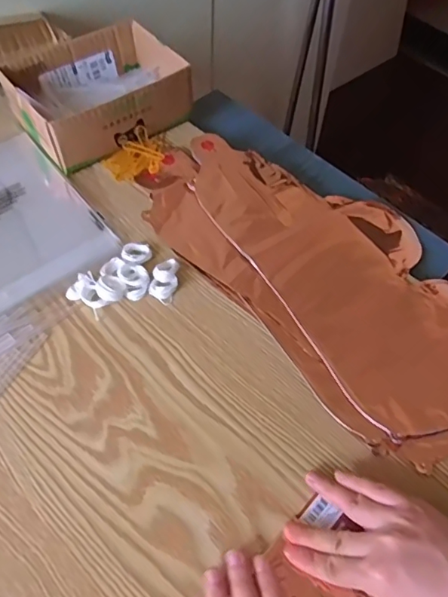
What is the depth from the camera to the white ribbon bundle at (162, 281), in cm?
49.8
